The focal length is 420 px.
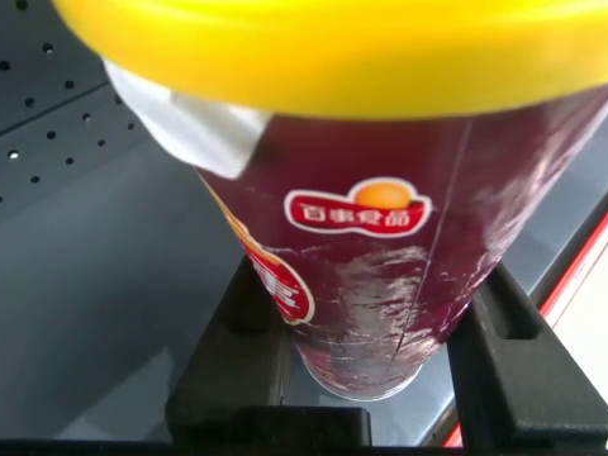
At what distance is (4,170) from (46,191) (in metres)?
0.03

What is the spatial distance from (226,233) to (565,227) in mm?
249

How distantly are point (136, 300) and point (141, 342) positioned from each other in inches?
1.06

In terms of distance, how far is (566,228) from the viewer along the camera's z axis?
0.30 metres

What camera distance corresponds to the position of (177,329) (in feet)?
0.81

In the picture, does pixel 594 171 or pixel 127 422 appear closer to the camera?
pixel 127 422

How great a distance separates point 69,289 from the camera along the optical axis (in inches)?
10.04

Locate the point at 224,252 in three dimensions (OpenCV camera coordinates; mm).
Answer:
(-51, 16, 274)

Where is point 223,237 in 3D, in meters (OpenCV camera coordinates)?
(-0.053, 0.006, 0.279)

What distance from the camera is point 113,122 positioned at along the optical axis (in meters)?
0.30

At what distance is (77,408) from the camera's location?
0.719ft

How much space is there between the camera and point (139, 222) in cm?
28.4

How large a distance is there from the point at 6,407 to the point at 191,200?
15.4cm

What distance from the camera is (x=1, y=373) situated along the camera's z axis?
0.23 metres

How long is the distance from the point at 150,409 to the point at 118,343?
0.04m

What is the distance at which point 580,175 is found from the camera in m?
0.33

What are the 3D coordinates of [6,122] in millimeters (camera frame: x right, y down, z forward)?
(-174, -62, 252)

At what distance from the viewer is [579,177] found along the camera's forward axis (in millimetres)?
330

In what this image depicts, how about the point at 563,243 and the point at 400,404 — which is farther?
the point at 563,243

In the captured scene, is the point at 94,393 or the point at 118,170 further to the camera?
the point at 118,170

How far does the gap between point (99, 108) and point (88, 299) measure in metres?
0.13
